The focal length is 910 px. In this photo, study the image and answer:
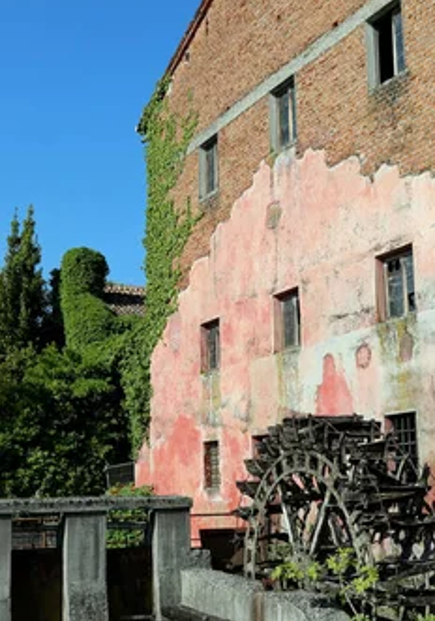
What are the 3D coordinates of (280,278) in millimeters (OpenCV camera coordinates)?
(939, -476, 13518)

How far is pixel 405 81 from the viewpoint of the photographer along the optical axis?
11157 millimetres

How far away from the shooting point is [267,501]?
11.4 meters

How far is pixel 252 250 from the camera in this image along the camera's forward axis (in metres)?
14.4

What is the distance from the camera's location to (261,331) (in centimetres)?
1398

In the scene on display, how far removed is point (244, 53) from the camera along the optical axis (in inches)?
598

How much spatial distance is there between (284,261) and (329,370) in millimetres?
2068

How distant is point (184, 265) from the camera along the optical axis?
657 inches

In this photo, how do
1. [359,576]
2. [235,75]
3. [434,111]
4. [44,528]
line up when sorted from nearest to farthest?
[359,576] < [434,111] < [44,528] < [235,75]

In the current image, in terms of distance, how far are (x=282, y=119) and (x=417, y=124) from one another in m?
3.62

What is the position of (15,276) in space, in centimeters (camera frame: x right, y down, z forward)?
(-606, -102, 2783)

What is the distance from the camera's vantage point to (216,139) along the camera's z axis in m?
16.0

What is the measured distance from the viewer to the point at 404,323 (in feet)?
35.2

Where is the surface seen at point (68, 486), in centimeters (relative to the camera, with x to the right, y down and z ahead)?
(-325, 386, 2019)

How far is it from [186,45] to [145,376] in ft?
21.1

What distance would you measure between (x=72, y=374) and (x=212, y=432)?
6663 mm

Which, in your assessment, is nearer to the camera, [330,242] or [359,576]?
[359,576]

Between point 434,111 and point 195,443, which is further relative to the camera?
point 195,443

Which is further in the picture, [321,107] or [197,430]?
[197,430]

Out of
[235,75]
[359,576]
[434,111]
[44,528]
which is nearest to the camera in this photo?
[359,576]

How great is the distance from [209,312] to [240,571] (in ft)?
15.9

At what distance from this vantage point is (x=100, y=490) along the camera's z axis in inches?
808

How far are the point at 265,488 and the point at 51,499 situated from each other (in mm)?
2685
